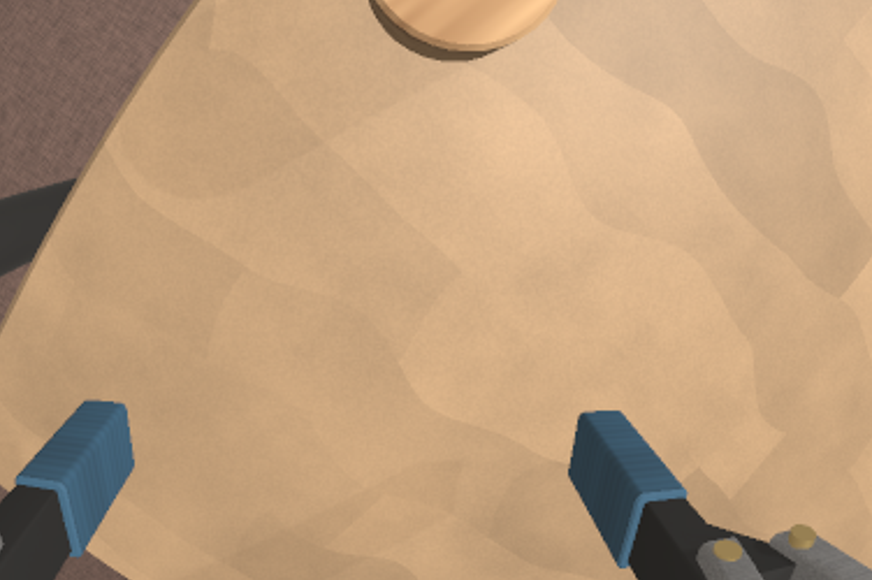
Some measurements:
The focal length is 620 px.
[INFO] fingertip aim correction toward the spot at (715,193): 8 centimeters to the right and 5 centimeters up.
